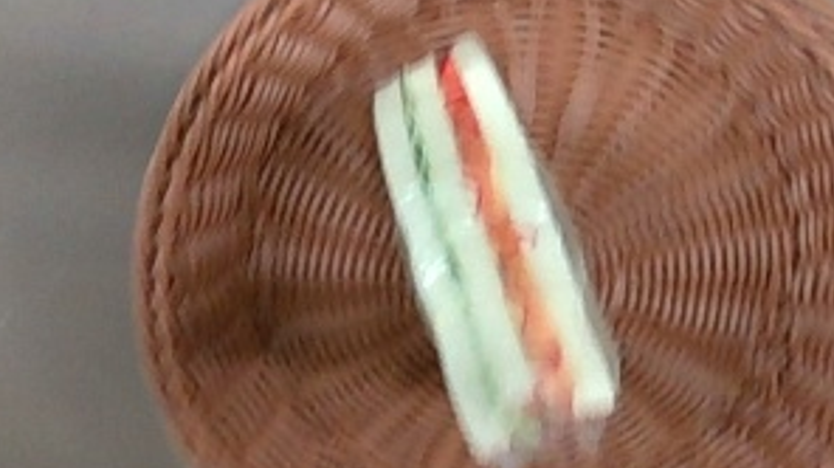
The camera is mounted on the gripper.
Which side edge, right or left, would the basket at (756, 407) leave the frame through if it took the longest horizontal path out?
=> left
With the sandwich at (494, 263) in the right hand and the basket at (756, 407) in the left, each pinched across its width, which hand has the larger gap between its fingers, right arm or left arm?
=> left arm
Which way, right or left, is the correct direction to pan the camera to centre the basket at (756, 407)?
=> right
If only a small patch of counter is free, is the sandwich at (494, 263) the worse one to put there rather than the basket at (756, 407)?
=> no
